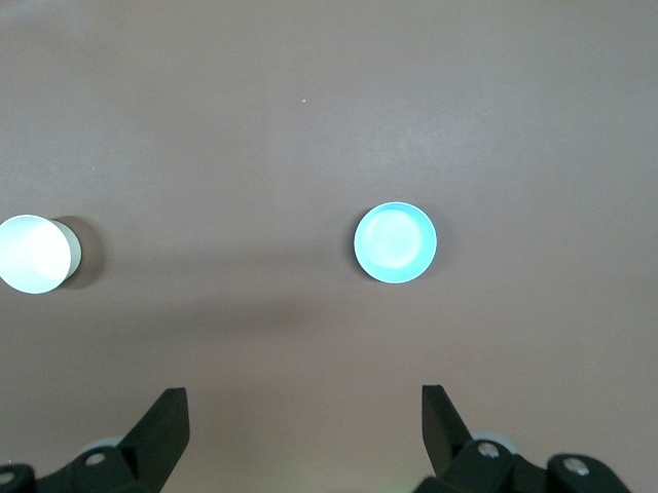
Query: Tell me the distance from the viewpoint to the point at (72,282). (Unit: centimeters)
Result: I'd say 64.0 cm.
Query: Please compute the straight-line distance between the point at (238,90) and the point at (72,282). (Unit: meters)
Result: About 0.408 m, straight-line.
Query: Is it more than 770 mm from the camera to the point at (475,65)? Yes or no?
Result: no
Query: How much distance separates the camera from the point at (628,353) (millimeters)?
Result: That's 634 mm.
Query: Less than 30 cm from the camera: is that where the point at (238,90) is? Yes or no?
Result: no
